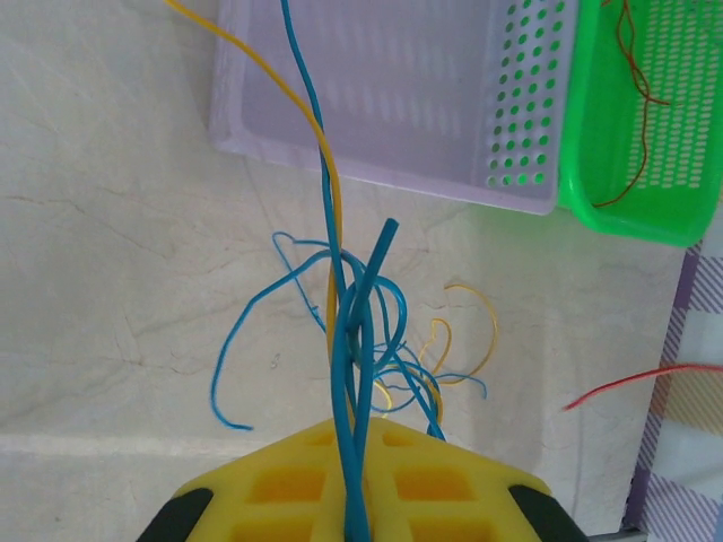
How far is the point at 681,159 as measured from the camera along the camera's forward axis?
18.53 inches

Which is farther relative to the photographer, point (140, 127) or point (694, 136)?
point (694, 136)

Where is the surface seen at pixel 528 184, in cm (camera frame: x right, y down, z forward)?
(13.8, -7.0, 35.3)

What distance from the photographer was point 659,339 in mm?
628

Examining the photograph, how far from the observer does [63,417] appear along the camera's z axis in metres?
0.254

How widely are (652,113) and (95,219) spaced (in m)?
0.558

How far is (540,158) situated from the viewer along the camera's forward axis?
1.143 ft

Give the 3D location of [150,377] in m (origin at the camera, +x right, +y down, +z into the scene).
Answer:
(-0.128, 0.066, 0.276)

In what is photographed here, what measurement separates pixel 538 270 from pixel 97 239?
1.320ft

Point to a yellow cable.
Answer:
[320, 137]

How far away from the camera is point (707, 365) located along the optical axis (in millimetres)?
660

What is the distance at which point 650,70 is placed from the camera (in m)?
0.496

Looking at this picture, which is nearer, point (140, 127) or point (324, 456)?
point (324, 456)

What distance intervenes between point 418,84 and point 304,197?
13.8cm

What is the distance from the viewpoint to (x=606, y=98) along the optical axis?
0.487 m

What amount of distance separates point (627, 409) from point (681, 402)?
0.150 metres

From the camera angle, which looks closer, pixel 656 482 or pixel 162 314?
pixel 162 314

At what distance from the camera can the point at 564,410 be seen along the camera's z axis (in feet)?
1.704
